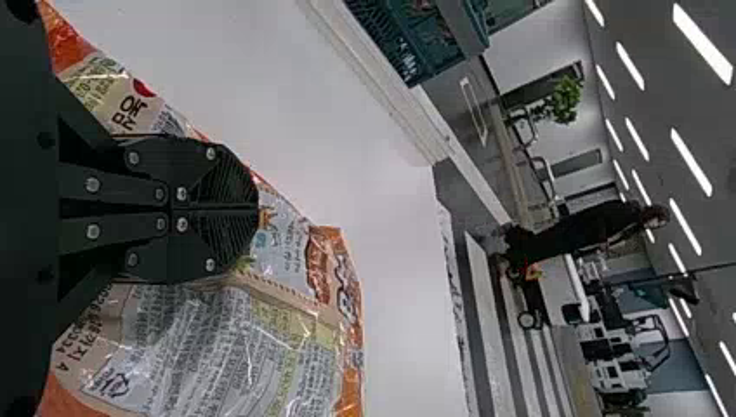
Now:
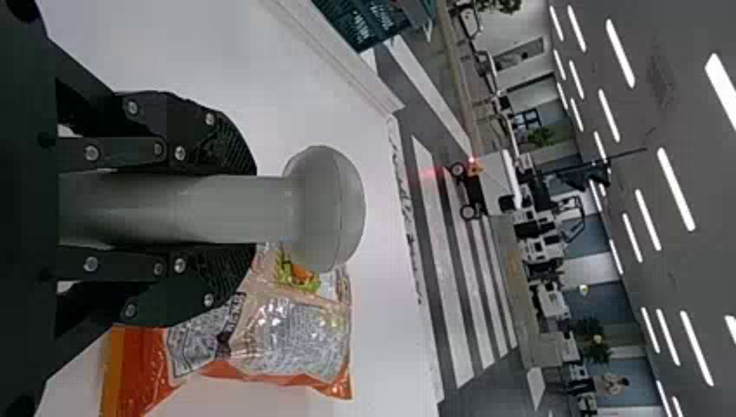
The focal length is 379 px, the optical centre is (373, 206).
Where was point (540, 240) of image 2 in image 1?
[615, 364]
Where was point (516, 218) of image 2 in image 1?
[582, 334]
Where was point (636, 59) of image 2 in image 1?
[709, 167]
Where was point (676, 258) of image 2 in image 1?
out of view
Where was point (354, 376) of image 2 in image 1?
out of view
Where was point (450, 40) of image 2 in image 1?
[505, 147]
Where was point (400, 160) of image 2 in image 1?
[451, 254]
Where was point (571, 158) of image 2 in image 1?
[644, 272]
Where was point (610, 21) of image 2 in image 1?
[674, 131]
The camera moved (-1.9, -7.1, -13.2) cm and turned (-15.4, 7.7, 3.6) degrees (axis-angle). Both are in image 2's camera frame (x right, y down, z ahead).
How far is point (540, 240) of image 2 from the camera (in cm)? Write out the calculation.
Same point in image 1: (615, 364)
Lens distortion: small
Without the rotation = (615, 364) rotated by (15.4, -7.7, -3.6) degrees = (541, 236)
Shift in y = 236 − 240 = -4 px, too small to triangulate
Depth ≈ 876.4 cm
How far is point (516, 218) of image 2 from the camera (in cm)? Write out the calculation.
Same point in image 1: (582, 334)
Lens distortion: small
Without the rotation = (582, 334) rotated by (15.4, -7.7, -3.6) degrees = (516, 213)
Shift in y = 213 − 218 = -5 px, too small to triangulate
Depth ≈ 887.6 cm
